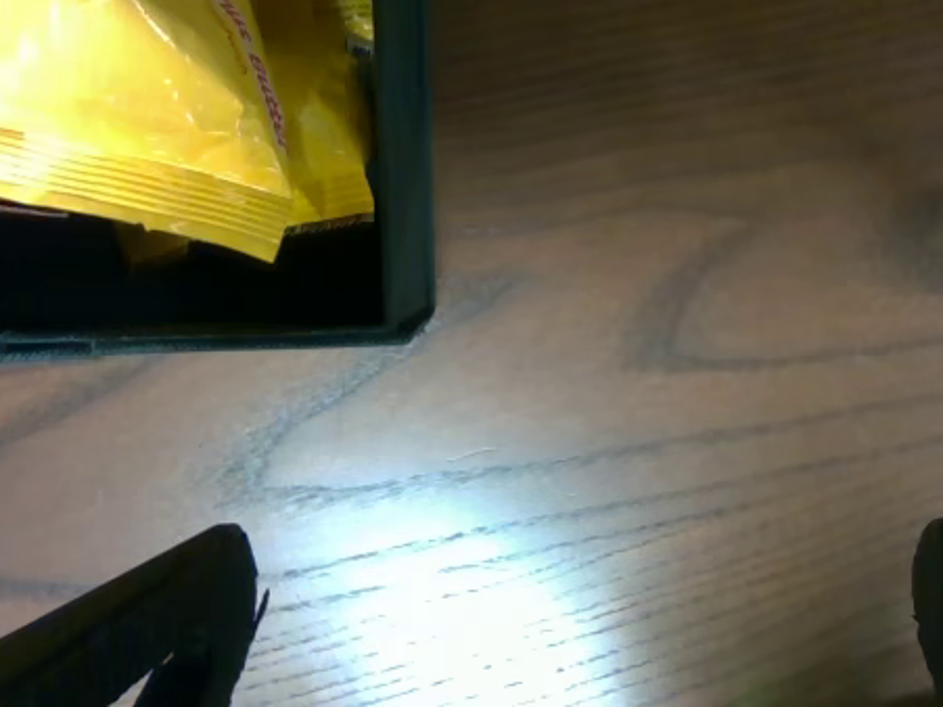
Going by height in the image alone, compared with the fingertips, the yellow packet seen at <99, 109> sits higher.
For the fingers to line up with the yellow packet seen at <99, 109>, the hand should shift 0.079 m to the left.
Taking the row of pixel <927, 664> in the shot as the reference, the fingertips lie above it.
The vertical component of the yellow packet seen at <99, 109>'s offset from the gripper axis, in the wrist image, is 0.058 m up.
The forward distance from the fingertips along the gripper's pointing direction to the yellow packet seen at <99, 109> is 0.045 m.
